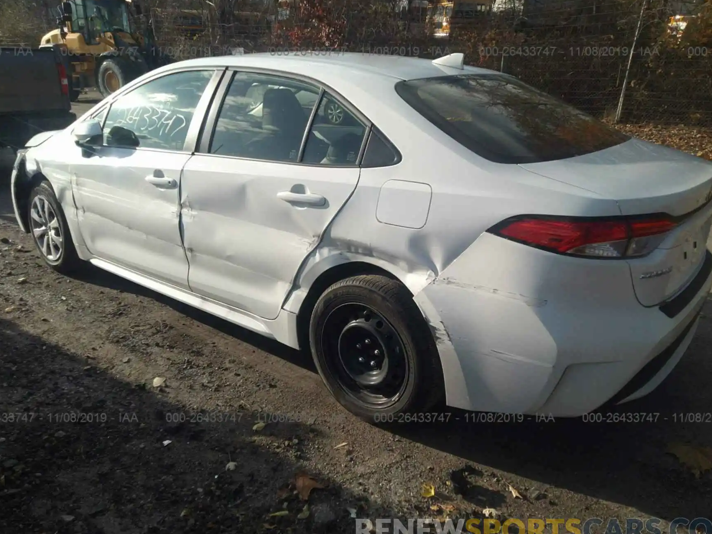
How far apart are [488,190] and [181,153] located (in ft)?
6.54

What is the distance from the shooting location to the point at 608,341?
2475 mm

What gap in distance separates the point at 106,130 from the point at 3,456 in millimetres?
2373

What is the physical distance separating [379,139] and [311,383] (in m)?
1.41

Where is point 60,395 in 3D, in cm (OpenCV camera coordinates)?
(-155, 67, 338)

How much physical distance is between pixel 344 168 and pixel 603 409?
1701 mm

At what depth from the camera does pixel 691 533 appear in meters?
2.45

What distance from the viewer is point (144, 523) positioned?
2.50 meters

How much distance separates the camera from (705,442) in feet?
9.79

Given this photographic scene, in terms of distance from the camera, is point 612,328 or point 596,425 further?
point 596,425

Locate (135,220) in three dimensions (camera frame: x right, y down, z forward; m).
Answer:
(-1.38, -0.29, 4.06)

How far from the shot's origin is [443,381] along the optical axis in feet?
9.33

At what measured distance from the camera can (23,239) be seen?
6034mm

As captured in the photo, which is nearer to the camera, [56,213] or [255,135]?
[255,135]

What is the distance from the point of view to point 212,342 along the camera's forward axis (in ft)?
13.2

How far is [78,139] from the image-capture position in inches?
173

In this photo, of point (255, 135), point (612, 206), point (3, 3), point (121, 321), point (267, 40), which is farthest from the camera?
point (3, 3)

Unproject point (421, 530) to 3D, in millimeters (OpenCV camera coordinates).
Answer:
(255, 1026, 2496)

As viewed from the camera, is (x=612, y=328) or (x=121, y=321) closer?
(x=612, y=328)

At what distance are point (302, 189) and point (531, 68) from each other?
38.1ft

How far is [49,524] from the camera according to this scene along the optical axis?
8.13 feet

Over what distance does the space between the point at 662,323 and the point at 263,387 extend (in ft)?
6.65

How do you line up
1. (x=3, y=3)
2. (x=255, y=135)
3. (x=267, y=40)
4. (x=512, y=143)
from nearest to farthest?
(x=512, y=143) → (x=255, y=135) → (x=267, y=40) → (x=3, y=3)
